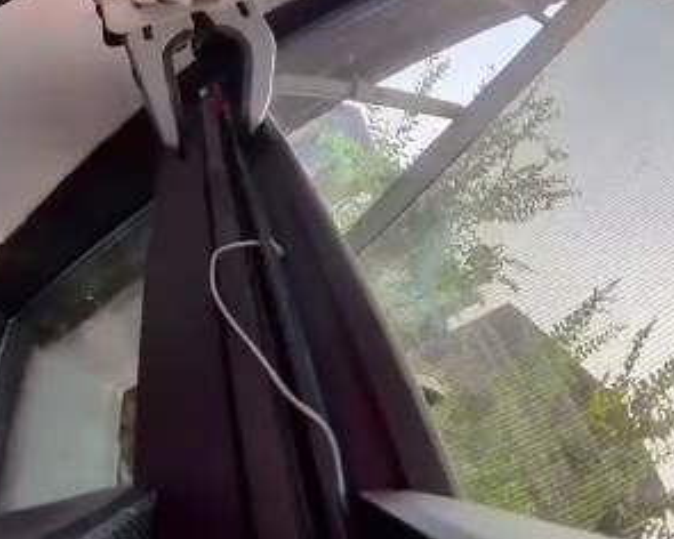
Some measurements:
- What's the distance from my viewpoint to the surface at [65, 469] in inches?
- 20.1 inches
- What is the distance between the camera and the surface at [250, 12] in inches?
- 8.9 inches
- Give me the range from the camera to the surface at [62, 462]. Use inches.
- 20.3 inches
